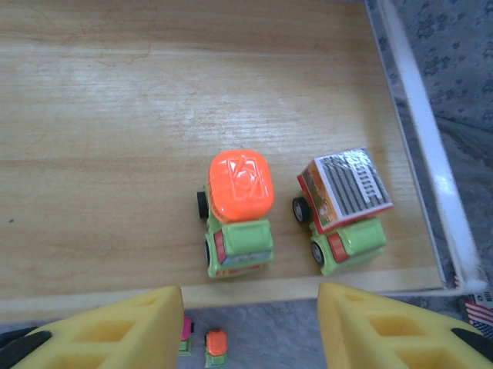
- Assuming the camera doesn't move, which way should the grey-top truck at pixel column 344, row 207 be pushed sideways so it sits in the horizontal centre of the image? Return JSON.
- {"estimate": "left"}
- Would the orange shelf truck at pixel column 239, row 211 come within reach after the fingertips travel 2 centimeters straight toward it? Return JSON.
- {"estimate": false}
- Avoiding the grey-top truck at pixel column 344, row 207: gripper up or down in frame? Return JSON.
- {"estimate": "down"}
